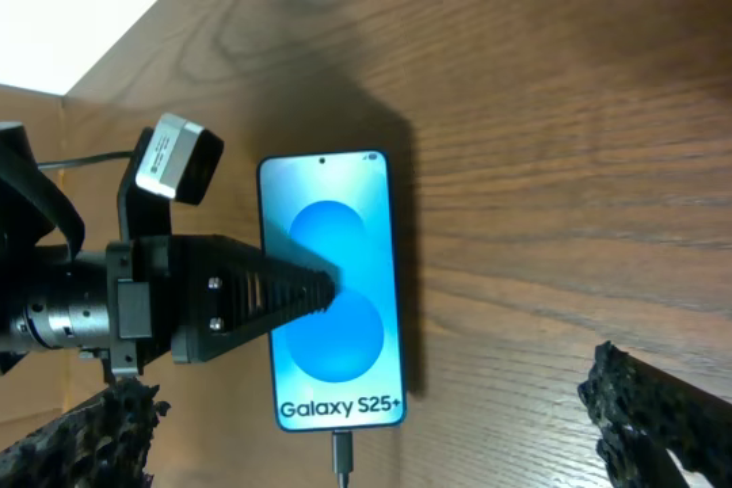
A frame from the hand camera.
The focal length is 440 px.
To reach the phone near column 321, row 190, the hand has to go left.
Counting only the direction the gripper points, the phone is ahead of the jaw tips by 16.4 centimetres.
